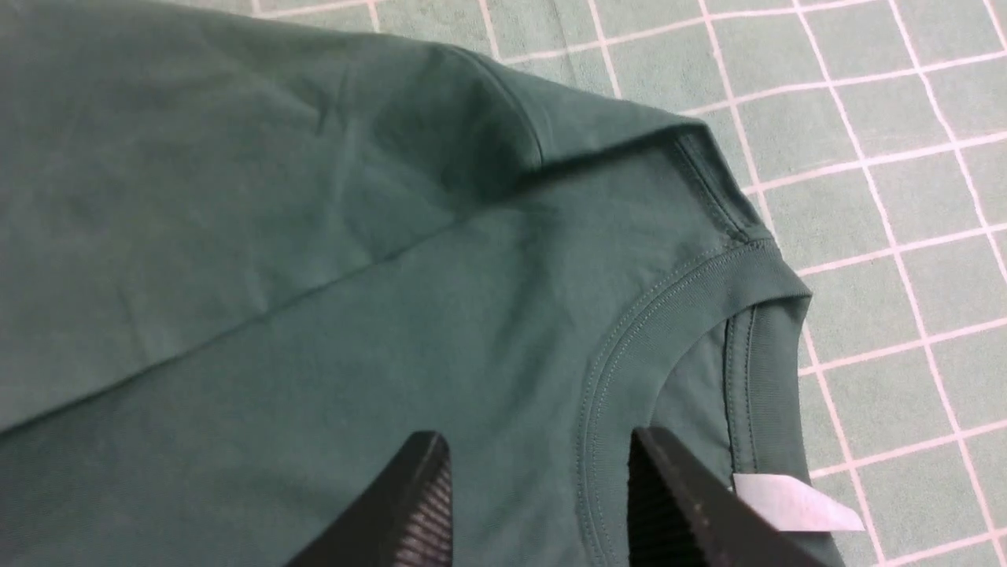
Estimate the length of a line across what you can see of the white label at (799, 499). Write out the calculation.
True size ≈ 1.9 cm
Edge pixels: (798, 531), (800, 480)
Apparent size = √((800 − 798)² + (531 − 480)²) = 51 px
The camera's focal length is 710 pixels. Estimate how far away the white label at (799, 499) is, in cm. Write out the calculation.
Distance = focal length × true size / apparent size = 710 × 1.9 / 51 = 26.5 cm
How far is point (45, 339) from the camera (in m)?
0.268
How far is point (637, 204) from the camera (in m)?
0.301
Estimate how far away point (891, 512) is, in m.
0.283
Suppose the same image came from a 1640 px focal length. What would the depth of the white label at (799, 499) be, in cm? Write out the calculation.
Distance = focal length × true size / apparent size = 1640 × 1.9 / 51 = 61.1 cm
